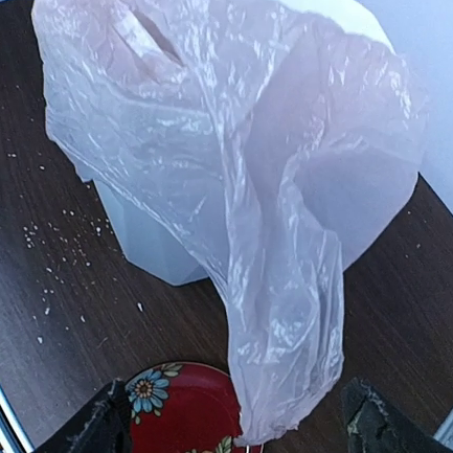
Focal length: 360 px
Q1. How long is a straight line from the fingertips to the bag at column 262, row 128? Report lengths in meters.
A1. 0.080 meters

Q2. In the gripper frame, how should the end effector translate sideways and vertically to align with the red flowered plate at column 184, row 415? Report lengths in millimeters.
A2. 51 millimeters to the left / 227 millimeters down

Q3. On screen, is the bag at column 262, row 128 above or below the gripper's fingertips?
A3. above

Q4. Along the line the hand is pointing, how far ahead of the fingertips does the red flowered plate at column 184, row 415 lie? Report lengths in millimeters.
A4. 144 millimeters

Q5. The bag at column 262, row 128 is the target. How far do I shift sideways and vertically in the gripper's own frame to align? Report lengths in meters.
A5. 0.007 meters to the right / 0.069 meters up

